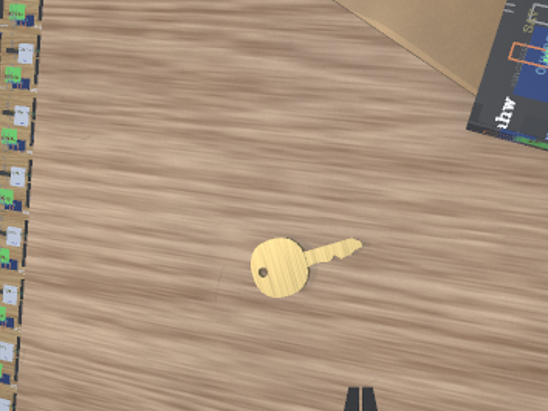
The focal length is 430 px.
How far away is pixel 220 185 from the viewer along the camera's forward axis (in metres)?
0.180

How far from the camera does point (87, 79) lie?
20.5cm

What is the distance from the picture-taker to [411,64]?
15.2cm

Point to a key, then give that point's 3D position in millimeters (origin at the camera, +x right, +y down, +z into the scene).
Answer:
(291,264), at (9, 23, 165)

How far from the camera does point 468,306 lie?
142 mm
